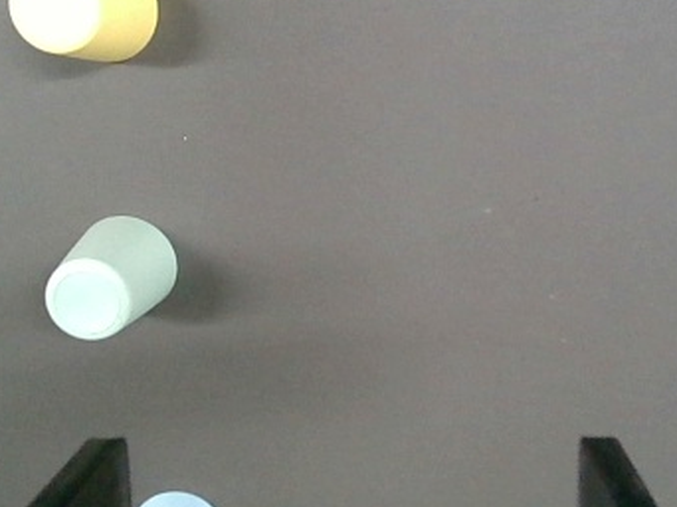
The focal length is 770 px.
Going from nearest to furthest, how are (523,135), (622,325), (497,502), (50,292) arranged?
(50,292)
(523,135)
(622,325)
(497,502)

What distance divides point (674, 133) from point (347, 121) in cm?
24.5

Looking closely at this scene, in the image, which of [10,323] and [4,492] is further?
[4,492]

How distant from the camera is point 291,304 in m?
0.603

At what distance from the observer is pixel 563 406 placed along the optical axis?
0.620 metres

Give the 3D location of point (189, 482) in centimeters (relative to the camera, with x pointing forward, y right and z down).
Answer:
(65.0, -12.1, 18.6)

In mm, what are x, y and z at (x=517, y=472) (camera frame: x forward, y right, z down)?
(638, 148, 180)

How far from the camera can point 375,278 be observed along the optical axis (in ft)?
1.949

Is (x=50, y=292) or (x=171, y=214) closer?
(x=50, y=292)

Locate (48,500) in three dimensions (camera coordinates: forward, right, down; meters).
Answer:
(0.133, -0.048, 0.041)

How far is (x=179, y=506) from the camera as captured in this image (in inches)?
25.34

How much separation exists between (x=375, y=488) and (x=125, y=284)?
0.275 meters

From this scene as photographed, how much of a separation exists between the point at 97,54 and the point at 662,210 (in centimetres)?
42.2

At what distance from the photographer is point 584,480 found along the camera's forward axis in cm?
14.4

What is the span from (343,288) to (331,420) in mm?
113

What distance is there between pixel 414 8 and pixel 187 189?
0.702ft

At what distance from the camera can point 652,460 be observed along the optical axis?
0.631 meters

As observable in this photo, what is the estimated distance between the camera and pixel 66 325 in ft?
1.688

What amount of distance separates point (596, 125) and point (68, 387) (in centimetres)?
45.8

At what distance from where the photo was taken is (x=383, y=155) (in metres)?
0.566

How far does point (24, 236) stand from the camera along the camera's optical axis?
0.595 meters

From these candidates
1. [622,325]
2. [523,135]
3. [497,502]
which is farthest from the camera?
[497,502]

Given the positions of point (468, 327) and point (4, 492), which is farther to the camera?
point (4, 492)
